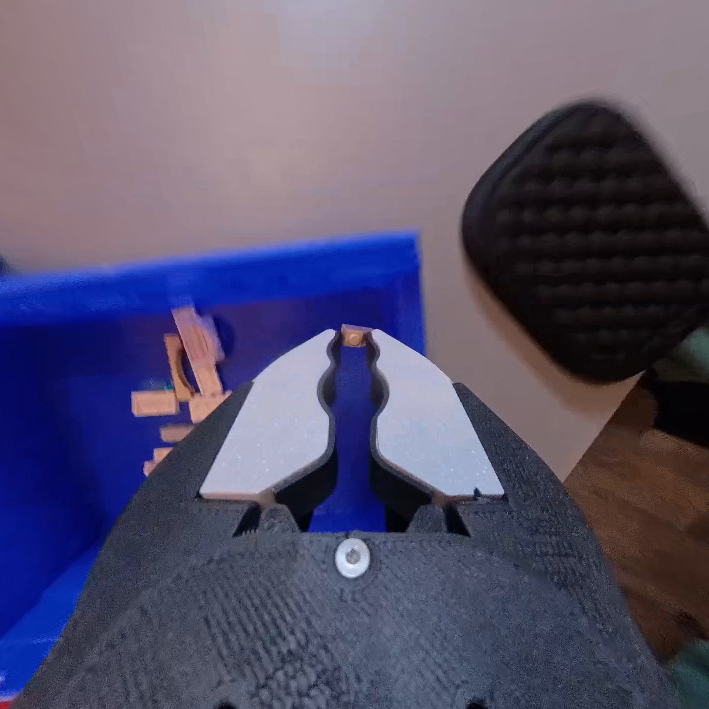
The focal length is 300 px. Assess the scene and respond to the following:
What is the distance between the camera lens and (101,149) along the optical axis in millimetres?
199

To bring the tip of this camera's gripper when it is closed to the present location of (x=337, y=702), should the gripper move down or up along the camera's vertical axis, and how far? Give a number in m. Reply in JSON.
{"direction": "down", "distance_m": 0.052}

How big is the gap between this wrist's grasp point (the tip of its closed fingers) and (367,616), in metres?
0.111

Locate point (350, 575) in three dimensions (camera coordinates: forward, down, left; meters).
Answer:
(0.052, 0.039, 0.001)

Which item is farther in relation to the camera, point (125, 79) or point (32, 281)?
point (125, 79)

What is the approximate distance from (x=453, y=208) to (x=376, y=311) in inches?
3.51

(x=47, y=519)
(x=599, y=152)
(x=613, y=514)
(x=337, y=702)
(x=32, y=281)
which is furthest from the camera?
(x=613, y=514)

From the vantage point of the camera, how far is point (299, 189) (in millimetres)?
206

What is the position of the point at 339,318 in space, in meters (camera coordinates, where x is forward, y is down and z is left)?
(0.223, -0.027, 0.011)

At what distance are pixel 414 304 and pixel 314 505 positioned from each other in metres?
0.128

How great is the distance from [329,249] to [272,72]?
0.164m

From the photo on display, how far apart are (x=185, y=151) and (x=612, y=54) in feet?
0.930

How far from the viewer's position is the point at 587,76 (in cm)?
19.2

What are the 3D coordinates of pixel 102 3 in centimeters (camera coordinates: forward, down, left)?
(18.2, -21.5, 15.4)

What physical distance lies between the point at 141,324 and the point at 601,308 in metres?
0.329

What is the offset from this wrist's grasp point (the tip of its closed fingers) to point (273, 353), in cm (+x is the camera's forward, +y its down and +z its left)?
(8.3, 0.8, 6.2)

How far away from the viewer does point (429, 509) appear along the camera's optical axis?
2.37 inches

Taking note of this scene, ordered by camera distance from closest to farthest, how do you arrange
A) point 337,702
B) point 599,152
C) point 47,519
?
point 337,702, point 599,152, point 47,519

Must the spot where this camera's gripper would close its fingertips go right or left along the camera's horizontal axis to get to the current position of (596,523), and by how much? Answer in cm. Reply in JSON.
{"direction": "right", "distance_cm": 93.1}

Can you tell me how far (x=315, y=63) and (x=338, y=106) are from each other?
1.10 inches

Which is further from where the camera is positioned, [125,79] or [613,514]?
[613,514]

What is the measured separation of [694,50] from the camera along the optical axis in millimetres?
190

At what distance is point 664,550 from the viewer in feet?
3.851

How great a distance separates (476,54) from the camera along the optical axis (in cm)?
18.9

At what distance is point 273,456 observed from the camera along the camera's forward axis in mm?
71

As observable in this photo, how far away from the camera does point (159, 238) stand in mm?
212
